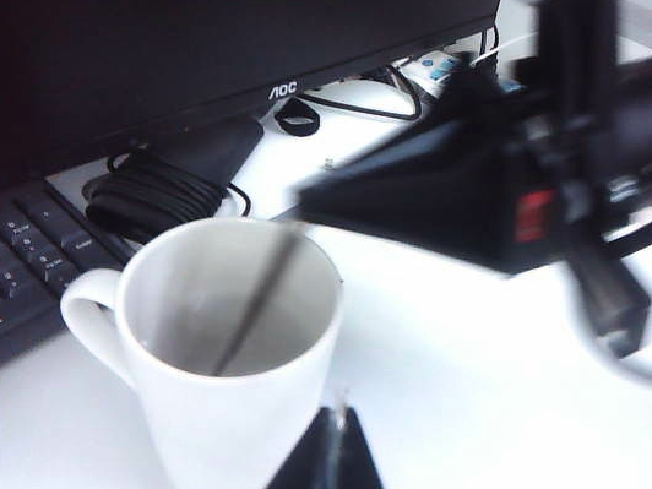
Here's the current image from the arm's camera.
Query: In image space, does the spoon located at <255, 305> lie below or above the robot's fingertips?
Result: above
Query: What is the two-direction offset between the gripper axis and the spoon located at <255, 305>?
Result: left: 2.2 in and down: 3.4 in
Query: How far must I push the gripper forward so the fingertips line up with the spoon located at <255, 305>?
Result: 5.4 in
